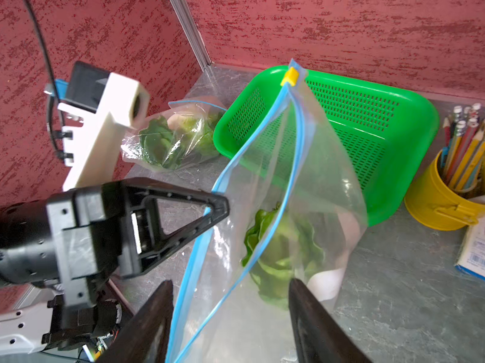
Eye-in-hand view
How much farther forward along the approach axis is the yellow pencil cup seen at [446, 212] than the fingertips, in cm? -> 18.5 cm
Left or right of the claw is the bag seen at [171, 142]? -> left
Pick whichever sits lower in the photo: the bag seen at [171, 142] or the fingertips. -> the fingertips
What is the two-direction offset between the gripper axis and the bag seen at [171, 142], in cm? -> left 13.2 cm / down 5.4 cm
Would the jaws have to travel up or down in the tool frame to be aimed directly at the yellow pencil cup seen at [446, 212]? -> down
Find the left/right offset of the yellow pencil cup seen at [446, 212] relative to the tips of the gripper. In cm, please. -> right 31.8 cm
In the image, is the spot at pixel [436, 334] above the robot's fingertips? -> no
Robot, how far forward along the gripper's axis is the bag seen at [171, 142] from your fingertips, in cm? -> 38.9 cm
